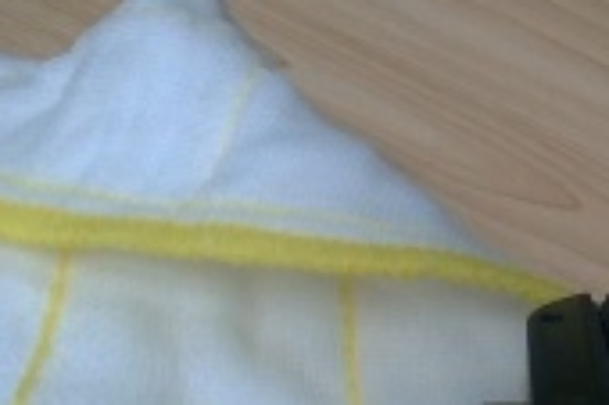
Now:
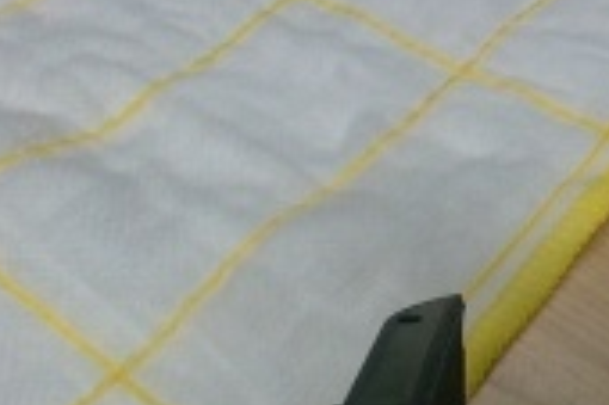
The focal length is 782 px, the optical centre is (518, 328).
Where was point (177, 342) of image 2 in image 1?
out of view
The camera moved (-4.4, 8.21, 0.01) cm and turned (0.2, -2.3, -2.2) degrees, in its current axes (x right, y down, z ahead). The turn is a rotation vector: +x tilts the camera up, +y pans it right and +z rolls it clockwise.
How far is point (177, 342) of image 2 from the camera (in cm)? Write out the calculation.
In image 1: out of view, so can't triangulate
Depth: about 13.1 cm
